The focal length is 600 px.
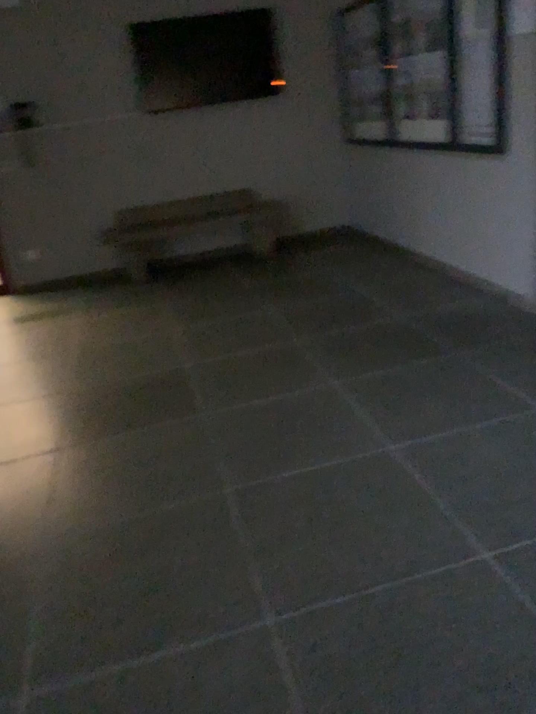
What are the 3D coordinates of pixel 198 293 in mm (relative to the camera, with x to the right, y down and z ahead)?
(-563, -464, 4926)

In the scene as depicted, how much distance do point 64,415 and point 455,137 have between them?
2966mm

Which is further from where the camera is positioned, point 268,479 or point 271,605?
point 268,479

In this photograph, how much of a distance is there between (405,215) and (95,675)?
409 cm

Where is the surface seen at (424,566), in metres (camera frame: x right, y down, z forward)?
(0.48, 0.66, 1.83)

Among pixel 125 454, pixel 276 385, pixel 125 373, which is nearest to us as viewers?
pixel 125 454

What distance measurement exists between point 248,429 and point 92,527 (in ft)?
2.66

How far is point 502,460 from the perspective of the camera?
2.26 meters

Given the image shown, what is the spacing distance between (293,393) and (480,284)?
5.73 feet

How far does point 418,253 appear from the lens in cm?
479

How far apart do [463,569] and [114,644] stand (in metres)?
1.04

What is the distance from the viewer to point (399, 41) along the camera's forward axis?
14.3 feet

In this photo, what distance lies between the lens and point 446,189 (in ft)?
13.6

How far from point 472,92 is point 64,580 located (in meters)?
3.43

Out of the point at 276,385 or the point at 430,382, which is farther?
the point at 276,385

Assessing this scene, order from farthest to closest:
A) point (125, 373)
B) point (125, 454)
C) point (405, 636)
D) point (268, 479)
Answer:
point (125, 373)
point (125, 454)
point (268, 479)
point (405, 636)

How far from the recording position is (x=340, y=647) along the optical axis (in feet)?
5.26

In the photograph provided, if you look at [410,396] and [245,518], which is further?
[410,396]

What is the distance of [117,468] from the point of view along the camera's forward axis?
260 cm

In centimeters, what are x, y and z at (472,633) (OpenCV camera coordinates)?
(54, 75, 159)

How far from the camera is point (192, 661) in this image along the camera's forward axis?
5.33 feet

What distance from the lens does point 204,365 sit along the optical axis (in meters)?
3.49

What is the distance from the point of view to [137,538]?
7.05 feet
